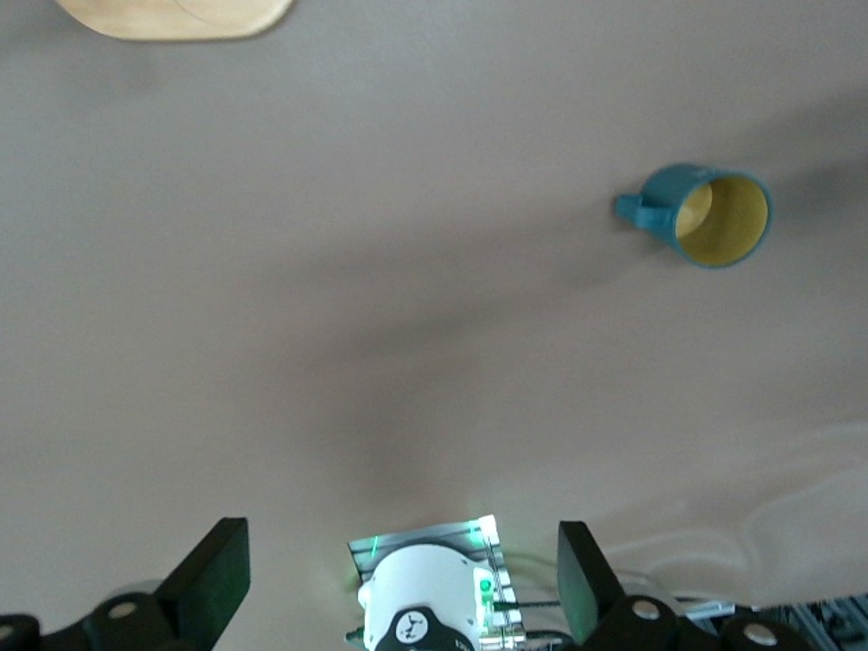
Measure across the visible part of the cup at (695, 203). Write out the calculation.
True size ≈ 11.3 cm
Edges: (651, 176), (760, 243)
Size in pixels = √((760 − 651)² + (243 − 176)²) = 128 px
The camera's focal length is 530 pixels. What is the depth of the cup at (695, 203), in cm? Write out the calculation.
Distance = focal length × true size / size in pixels = 530 × 11.3 / 128 = 46.8 cm
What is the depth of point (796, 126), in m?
0.49
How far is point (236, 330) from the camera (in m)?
0.56
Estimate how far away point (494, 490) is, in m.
0.66
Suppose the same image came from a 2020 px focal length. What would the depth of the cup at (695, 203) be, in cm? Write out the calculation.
Distance = focal length × true size / size in pixels = 2020 × 11.3 / 128 = 178.3 cm
